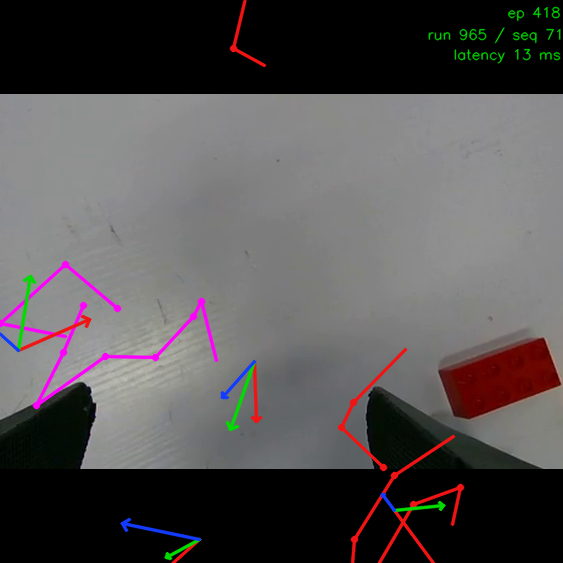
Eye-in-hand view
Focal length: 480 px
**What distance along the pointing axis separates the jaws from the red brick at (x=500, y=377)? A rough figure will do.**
9 centimetres.

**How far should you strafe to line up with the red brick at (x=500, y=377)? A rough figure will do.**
Right: 16 centimetres.

